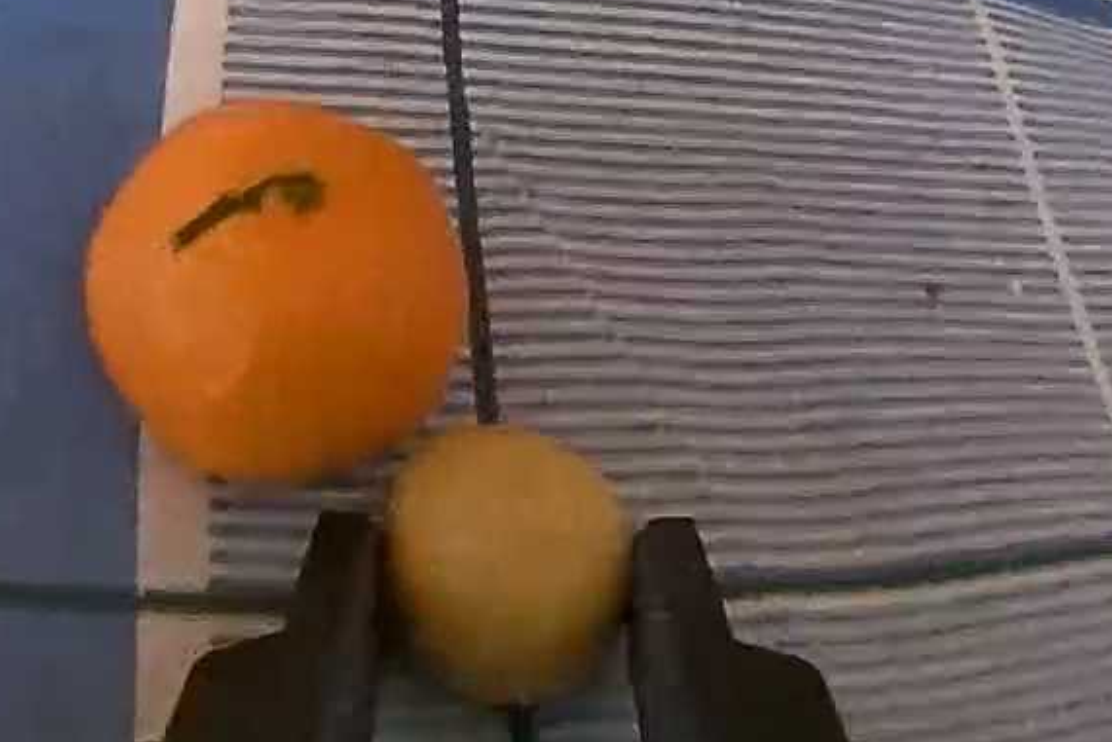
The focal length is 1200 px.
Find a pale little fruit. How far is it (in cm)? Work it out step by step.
Pixel: (503, 526)
Opposite edges: (507, 427), (507, 704)
Size in the image = 704 - 427 = 277 px
Actual size ≈ 2.9 cm
Depth = focal length · actual size / size in the image = 1200 · 2.9 / 277 = 12.6 cm
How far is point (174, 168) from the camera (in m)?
0.119
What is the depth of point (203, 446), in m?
0.119
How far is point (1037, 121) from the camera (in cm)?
19.1
